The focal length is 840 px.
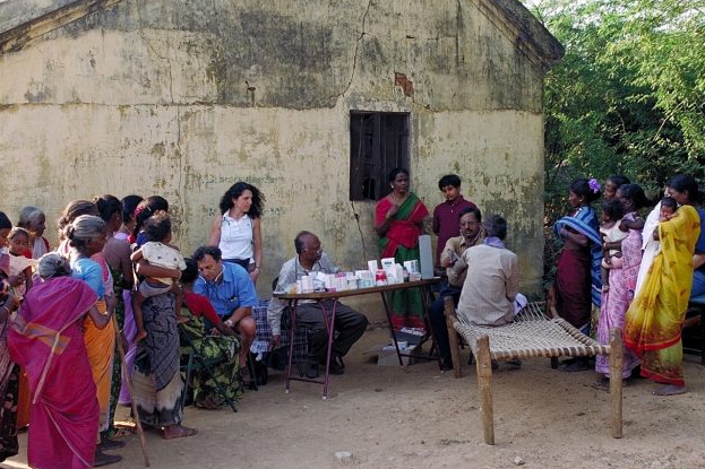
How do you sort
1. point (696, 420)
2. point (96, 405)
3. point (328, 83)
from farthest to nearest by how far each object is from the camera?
point (328, 83) > point (696, 420) > point (96, 405)

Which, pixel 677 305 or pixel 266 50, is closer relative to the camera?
pixel 677 305

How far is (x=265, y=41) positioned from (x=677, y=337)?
4.57 meters

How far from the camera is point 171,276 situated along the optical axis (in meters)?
5.42

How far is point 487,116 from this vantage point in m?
9.49

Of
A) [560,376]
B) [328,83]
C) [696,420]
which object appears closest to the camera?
[696,420]

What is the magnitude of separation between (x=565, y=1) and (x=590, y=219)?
7.09m

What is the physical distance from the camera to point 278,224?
325 inches

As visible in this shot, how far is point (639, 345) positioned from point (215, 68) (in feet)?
14.6

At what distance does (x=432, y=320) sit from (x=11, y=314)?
3.72 meters

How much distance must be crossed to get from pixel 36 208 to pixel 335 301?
7.93ft

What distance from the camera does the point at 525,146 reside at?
386 inches

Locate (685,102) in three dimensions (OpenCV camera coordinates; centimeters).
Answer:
(411, -163, 1042)

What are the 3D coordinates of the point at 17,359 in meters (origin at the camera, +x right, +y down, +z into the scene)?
(-1.86, 0.70, 4.63)

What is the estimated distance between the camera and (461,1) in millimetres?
9292

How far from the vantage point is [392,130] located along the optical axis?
29.7ft

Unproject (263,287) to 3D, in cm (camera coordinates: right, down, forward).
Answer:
(-87, 52, 820)

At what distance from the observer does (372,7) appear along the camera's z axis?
28.7 ft

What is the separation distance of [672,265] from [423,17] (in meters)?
4.16

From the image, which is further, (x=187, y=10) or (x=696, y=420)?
(x=187, y=10)

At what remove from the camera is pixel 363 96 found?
28.5ft

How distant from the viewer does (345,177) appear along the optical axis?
8.62 m

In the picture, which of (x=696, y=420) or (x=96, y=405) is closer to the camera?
(x=96, y=405)
